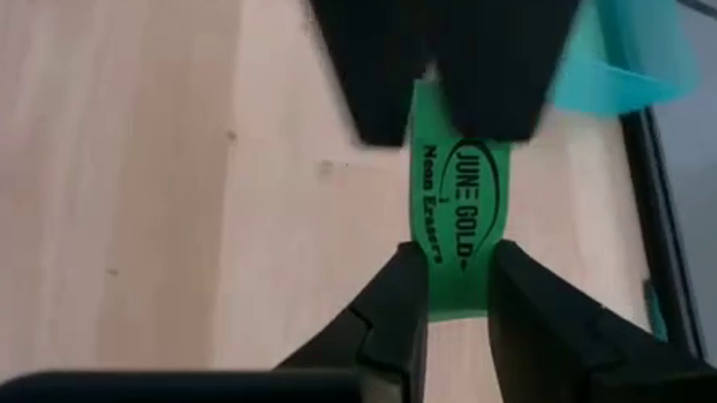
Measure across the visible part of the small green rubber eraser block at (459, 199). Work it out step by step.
True size ≈ 1.8 cm
Endpoints: (409, 201), (506, 199)
Size in pixels = √((506 − 409)² + (201 − 199)²) = 97 px
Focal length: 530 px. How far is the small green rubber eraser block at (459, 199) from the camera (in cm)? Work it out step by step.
Distance = focal length × true size ÷ size in pixels = 530 × 1.8 ÷ 97 = 9.8 cm
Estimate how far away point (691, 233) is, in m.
1.820
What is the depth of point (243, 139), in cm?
27.3
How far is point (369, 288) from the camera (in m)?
0.081
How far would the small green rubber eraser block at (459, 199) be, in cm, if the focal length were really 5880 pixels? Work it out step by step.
Distance = focal length × true size ÷ size in pixels = 5880 × 1.8 ÷ 97 = 109.1 cm
